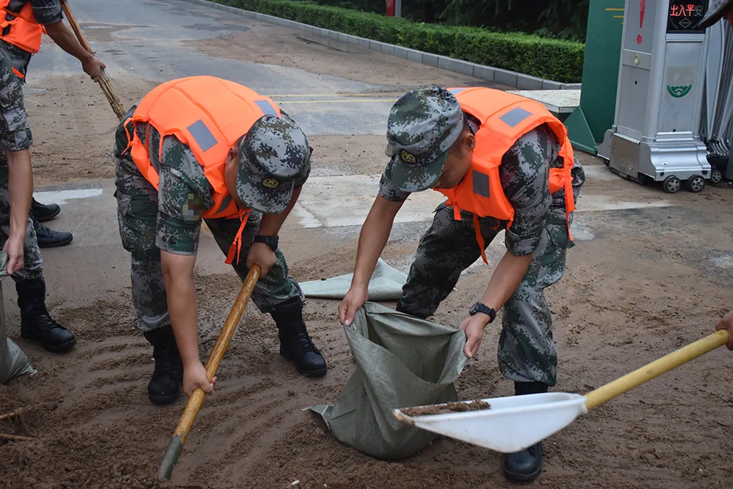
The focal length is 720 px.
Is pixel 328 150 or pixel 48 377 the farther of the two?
pixel 328 150

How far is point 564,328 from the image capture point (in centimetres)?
351

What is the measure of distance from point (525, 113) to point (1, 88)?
2006 millimetres

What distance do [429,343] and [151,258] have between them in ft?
3.58

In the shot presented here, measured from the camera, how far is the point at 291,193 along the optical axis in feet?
7.54

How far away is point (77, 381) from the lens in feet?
9.93

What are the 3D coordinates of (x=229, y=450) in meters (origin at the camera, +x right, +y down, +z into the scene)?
(-0.50, 0.75, 2.61)

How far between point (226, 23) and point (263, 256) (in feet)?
51.9

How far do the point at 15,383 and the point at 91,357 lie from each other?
337 mm

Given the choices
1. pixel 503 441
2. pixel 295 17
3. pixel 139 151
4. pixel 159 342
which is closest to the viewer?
pixel 503 441

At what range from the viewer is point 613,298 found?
378 cm

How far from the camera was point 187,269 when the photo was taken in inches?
87.4

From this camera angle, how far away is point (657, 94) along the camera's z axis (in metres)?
5.58

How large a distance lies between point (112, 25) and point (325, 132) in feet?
36.9

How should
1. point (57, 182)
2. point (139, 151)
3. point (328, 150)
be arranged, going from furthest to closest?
1. point (328, 150)
2. point (57, 182)
3. point (139, 151)

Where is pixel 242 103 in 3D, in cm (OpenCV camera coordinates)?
(-41, -47, 239)

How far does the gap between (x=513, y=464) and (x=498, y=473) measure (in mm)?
82

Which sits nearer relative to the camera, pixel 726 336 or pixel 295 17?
pixel 726 336

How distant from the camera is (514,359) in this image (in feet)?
8.27

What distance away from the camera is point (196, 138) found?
222cm

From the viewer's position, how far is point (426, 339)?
2572mm

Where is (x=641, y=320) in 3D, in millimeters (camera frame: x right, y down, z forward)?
(1361, 374, 3561)

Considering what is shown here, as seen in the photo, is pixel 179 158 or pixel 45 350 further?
pixel 45 350
